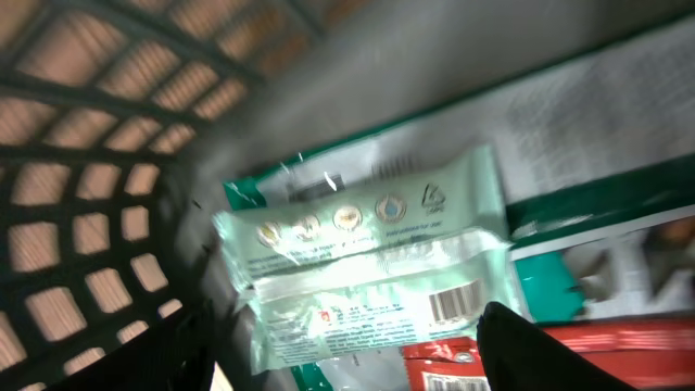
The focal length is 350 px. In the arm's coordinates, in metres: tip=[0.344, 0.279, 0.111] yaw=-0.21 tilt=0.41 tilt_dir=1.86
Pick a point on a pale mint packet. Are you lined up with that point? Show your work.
Pale mint packet: pixel (411, 207)
Spot straight below the gripper: (374, 263)
Gap right in the image ≈ 0.014 m
Gap up in the image ≈ 0.024 m
Image right, in the arm's axes = (cos(yaw), sin(yaw)) = (cos(-0.21), sin(-0.21)) = (0.978, -0.208)
Image up, in the arm's axes = (-sin(yaw), cos(yaw)) = (0.208, 0.978)
Move = gap right × image right + gap up × image up = 0.014 × (0.978, -0.208) + 0.024 × (0.208, 0.978) = (0.019, 0.021) m
Goal = tip + move = (0.344, 0.279) + (0.019, 0.021) = (0.363, 0.300) m
Length of the move = √(0.019² + 0.021²) = 0.028 m
Lined up (within 0.02 m)? 0.028 ≥ 0.02, so no
